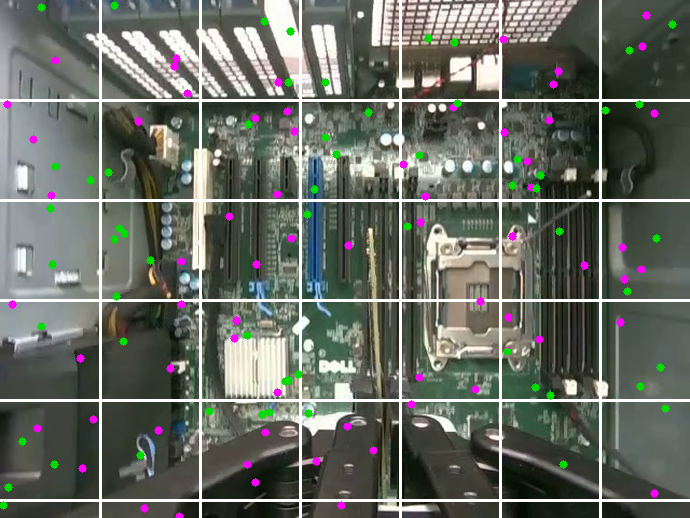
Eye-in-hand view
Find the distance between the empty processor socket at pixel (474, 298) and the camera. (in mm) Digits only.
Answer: 302
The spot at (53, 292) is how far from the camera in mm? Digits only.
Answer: 216
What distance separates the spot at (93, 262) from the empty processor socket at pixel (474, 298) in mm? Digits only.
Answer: 249
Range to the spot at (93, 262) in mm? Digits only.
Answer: 250
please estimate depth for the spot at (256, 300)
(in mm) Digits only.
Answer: 313
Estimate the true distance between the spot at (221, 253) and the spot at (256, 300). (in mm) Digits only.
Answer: 43
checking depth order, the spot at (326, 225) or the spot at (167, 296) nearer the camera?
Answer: spot at (167, 296)
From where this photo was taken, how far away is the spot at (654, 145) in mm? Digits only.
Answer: 257
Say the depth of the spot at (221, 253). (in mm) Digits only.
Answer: 309
